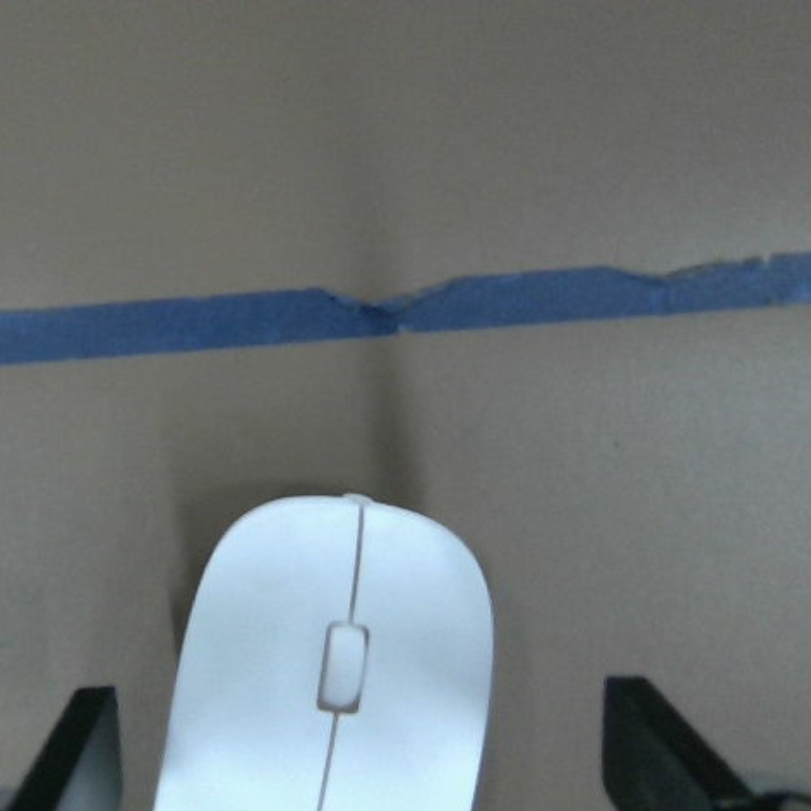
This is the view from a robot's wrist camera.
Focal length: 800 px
**Sideways and up-down adjustment to point the claw at the mouse at (x=328, y=684)?**
0.2 in to the left / 0.5 in up

